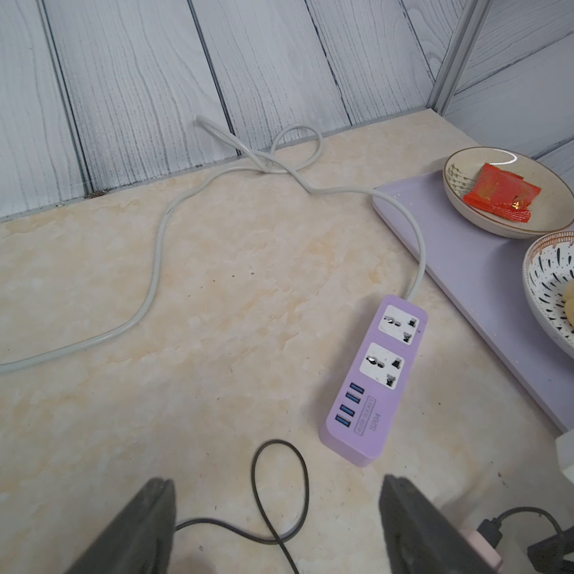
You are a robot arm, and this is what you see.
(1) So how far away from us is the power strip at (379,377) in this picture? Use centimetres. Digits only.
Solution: 27.4
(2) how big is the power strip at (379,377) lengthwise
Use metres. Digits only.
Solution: 0.153
